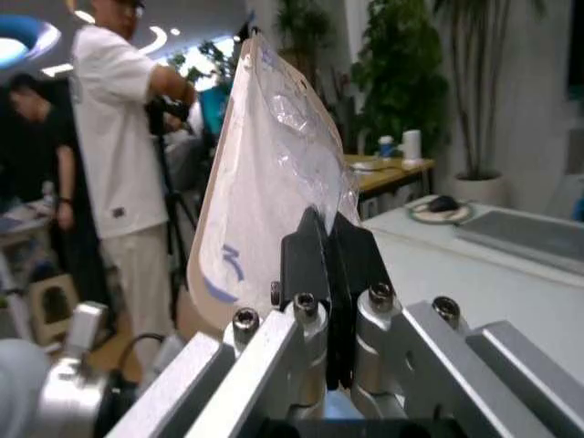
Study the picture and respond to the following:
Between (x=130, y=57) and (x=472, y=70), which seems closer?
(x=130, y=57)

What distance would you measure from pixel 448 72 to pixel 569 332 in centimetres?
250.5

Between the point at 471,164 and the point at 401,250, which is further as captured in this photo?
the point at 471,164

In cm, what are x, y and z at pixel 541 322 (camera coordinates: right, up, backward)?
(45.6, -13.7, -51.7)

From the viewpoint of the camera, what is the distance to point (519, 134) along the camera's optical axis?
2150 mm

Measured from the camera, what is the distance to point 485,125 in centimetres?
231.2

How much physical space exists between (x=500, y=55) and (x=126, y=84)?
2.533 m

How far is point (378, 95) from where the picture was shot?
2625 millimetres

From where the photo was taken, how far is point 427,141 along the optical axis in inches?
108.53

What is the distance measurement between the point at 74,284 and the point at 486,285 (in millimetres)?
2494

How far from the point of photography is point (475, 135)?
2.346 m

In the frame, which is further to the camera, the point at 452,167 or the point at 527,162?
the point at 452,167

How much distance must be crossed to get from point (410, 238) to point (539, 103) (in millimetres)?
1870

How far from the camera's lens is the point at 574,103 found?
1.755 meters

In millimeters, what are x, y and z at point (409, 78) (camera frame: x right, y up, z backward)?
(1026, 899, -2459)

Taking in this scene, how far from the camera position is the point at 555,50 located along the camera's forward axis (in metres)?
1.884

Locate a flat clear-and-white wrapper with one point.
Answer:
[265, 173]

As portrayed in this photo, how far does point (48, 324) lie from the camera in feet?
7.126
